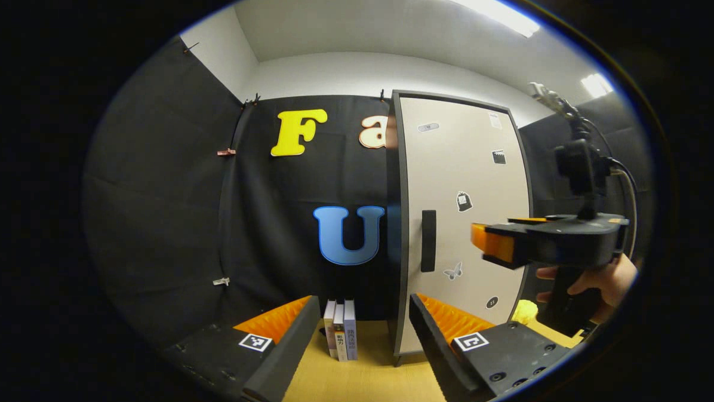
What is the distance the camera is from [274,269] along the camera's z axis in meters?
0.817

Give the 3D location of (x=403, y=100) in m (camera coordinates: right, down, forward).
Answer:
(0.122, -0.310, 0.441)

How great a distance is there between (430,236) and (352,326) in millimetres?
372

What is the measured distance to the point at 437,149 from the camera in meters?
0.408

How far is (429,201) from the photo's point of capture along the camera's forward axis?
1.292ft

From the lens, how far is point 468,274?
0.364m

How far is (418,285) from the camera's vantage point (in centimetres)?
37.5

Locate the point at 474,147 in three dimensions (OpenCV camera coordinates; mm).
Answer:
(295, -155, 398)

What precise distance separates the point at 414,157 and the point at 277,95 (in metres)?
1.063

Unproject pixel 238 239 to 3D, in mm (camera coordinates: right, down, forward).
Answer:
(-588, 212, 795)

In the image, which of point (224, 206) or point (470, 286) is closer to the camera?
point (470, 286)

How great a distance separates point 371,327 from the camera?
70.1 cm

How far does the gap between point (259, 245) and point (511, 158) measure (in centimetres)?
106.5

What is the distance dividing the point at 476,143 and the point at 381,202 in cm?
54.9

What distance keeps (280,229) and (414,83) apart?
130.4 cm

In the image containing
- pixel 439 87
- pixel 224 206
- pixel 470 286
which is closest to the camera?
pixel 470 286

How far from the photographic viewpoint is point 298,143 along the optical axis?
91.2cm

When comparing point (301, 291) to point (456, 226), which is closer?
point (456, 226)

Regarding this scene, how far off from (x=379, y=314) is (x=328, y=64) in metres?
1.793

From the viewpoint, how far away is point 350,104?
3.171 feet

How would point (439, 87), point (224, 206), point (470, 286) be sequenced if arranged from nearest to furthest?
point (470, 286)
point (224, 206)
point (439, 87)

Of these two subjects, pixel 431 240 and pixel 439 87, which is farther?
pixel 439 87

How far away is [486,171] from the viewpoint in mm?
386
